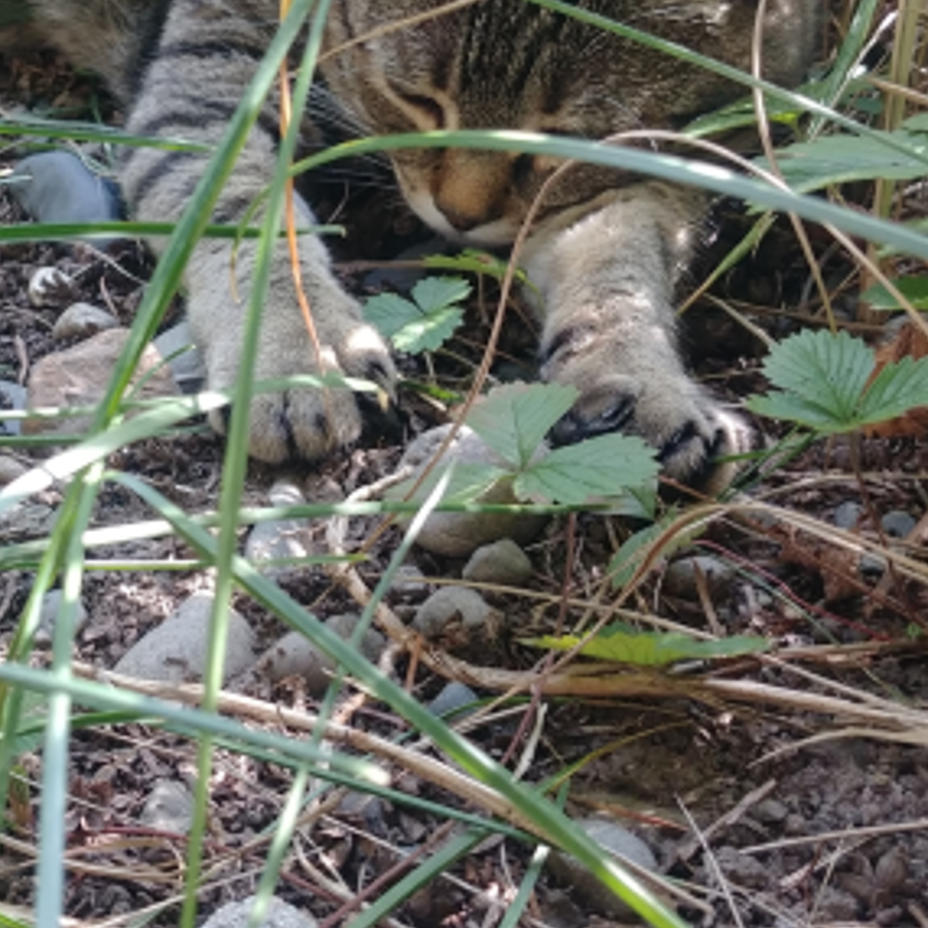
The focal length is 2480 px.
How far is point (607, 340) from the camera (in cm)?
51.5
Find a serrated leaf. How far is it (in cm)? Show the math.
Position in the image: (652, 646)
Opposite edges: (532, 643), (770, 646)
Size in the image = √((770 − 532)² + (646 − 643)²) = 238 px
True size ≈ 3.9 cm
Distance from the camera = focal length × true size / size in the image = 2480 × 3.9 / 238 = 40.6 cm
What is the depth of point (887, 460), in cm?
47.1
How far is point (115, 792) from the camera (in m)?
0.416
